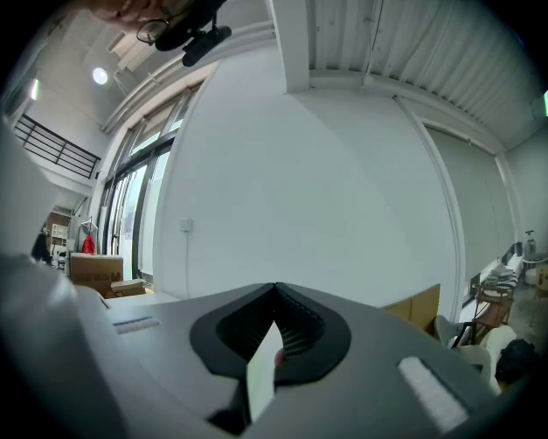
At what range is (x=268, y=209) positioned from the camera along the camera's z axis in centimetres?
72.7

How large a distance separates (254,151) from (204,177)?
401 millimetres

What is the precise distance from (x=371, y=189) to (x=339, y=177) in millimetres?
202

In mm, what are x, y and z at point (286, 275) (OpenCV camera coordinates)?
(63, 285, 648)

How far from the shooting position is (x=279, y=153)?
78.0 centimetres

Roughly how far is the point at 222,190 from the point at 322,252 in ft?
2.277

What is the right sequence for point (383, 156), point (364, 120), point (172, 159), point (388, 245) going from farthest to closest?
point (172, 159) → point (364, 120) → point (383, 156) → point (388, 245)

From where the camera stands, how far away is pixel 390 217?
59.8cm

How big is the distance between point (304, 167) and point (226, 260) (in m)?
0.703

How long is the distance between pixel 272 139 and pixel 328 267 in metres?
0.851

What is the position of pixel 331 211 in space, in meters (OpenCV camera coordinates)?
(0.305, -0.044, 0.664)

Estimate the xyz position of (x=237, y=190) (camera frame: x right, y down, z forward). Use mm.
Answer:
(-225, -180, 784)

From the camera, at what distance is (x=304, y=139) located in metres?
0.769

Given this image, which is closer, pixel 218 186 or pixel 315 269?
pixel 315 269

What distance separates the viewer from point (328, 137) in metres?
0.745

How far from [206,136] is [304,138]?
0.801 meters

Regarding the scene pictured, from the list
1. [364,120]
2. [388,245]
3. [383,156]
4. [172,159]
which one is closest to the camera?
[388,245]

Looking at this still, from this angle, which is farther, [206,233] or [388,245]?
[206,233]

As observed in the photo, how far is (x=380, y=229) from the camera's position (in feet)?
1.964

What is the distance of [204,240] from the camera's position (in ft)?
2.520

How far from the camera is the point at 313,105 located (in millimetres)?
817

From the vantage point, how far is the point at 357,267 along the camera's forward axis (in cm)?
58.9

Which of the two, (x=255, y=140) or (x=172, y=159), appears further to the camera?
(x=172, y=159)
